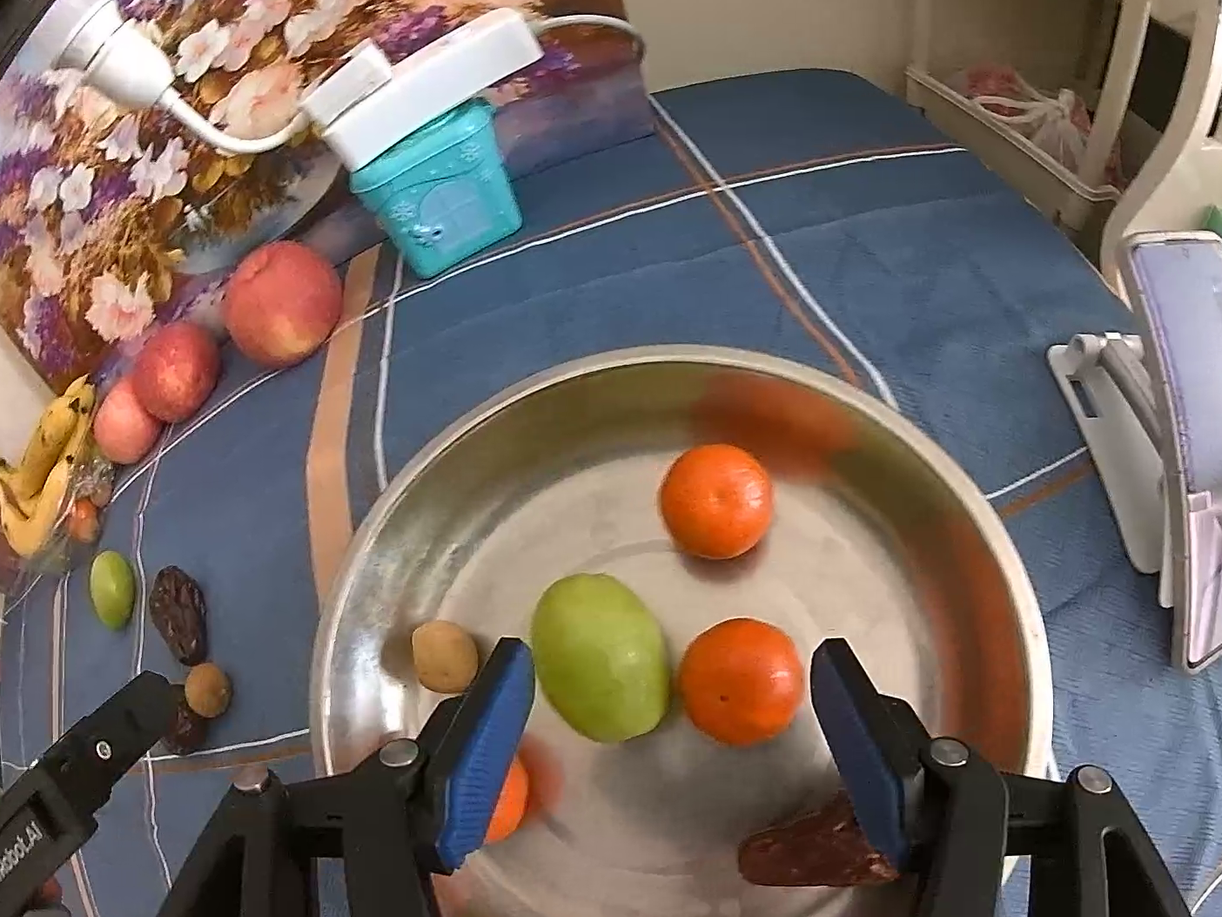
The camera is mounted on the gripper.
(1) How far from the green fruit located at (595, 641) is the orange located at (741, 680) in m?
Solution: 0.04 m
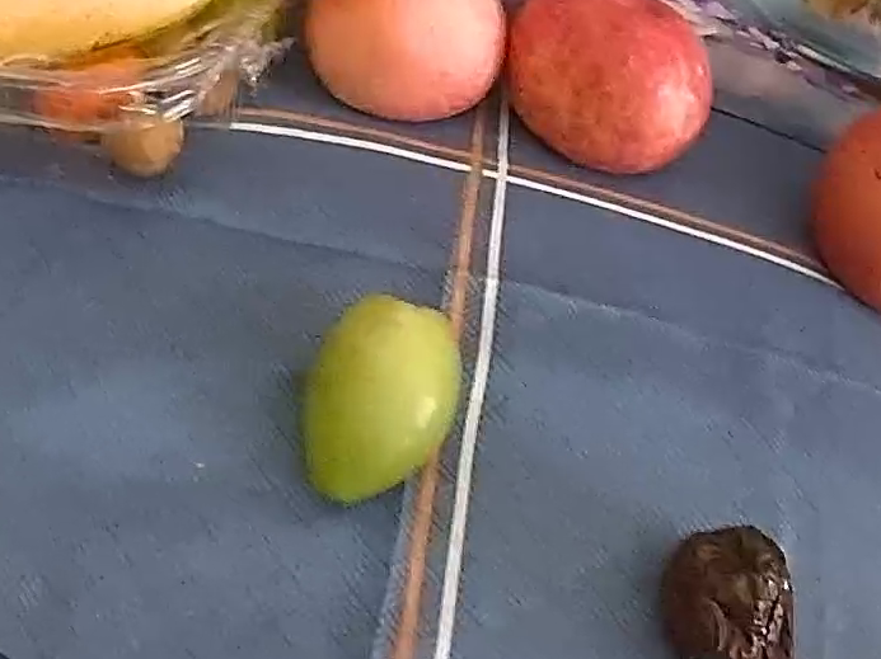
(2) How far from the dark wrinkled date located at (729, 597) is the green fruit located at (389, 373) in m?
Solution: 0.10 m
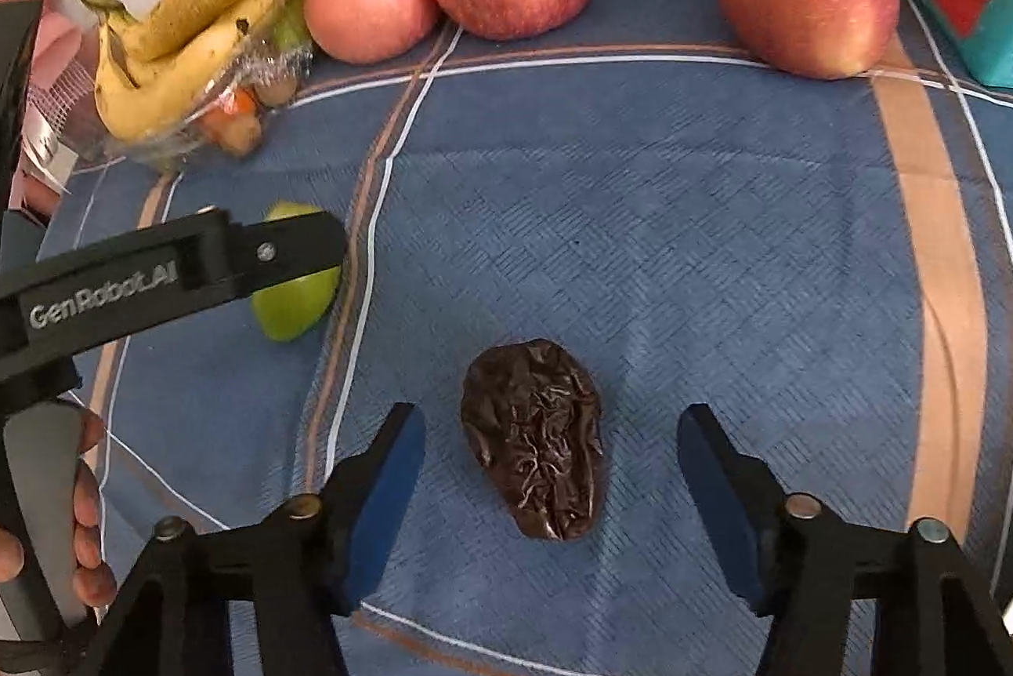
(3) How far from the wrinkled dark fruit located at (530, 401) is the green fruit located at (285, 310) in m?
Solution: 0.10 m
